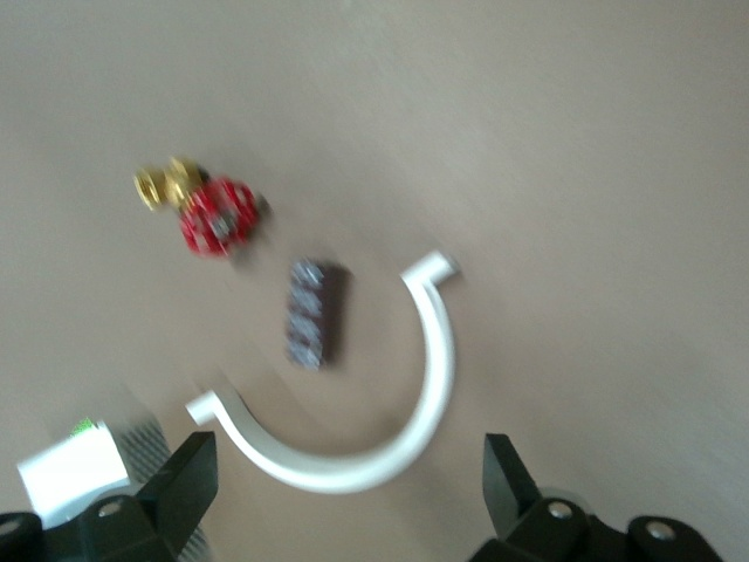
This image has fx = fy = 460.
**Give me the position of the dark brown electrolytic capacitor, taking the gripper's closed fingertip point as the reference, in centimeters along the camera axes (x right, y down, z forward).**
(-2.4, -6.5, 9.9)

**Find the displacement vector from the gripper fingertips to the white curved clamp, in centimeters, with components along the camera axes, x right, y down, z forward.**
(-3.0, 5.4, 11.5)

